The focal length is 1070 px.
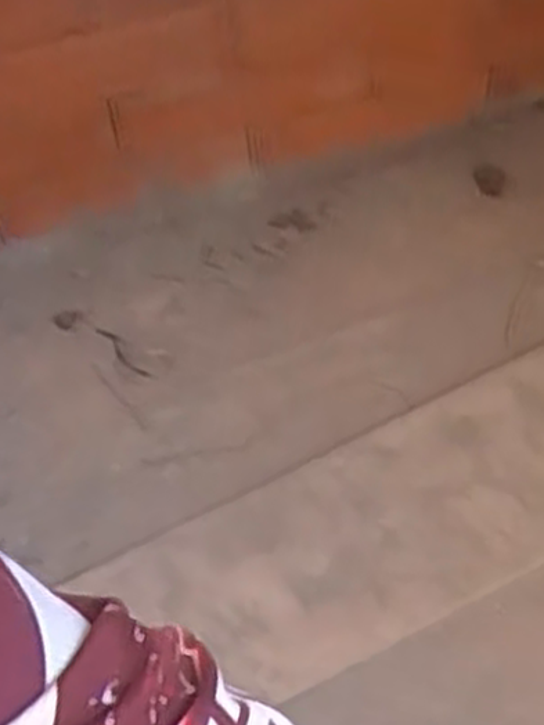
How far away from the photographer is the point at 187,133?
0.94 m

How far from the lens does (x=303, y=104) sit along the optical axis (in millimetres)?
967

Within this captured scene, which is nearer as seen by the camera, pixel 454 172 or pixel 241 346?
pixel 241 346

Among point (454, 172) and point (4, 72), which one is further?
point (454, 172)

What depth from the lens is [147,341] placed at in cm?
85.9

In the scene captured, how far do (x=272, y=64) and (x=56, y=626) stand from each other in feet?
2.38

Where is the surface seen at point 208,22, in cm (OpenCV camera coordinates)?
(-5.0, -26.2, 86.2)

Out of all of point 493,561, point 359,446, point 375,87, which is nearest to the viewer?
point 493,561

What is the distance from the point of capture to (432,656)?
0.68m

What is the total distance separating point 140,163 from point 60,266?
0.11 m

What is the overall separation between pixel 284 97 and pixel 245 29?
88 millimetres

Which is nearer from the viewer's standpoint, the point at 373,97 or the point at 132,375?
the point at 132,375

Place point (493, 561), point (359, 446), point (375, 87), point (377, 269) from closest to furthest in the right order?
1. point (493, 561)
2. point (359, 446)
3. point (377, 269)
4. point (375, 87)

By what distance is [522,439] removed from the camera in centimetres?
79.0

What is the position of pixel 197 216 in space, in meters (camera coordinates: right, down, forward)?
(-0.067, -0.128, 0.967)

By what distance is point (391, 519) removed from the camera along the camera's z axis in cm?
73.5

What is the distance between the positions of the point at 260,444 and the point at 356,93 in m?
0.35

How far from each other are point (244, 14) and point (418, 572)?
0.45 metres

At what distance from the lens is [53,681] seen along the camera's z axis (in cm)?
24.8

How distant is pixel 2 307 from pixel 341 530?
0.36 metres

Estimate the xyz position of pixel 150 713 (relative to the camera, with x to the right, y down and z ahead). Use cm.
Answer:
(-2.9, 8.4, 25.0)

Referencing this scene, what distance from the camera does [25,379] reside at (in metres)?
0.86

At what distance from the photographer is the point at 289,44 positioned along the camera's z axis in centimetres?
90.4
